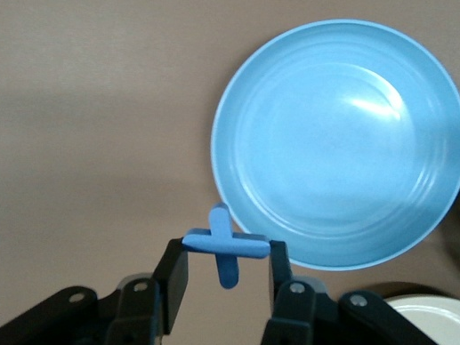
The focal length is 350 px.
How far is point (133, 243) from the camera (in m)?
0.313
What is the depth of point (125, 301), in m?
0.107
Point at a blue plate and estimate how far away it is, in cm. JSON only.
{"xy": [340, 143], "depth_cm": 28.6}
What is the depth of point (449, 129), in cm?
26.4
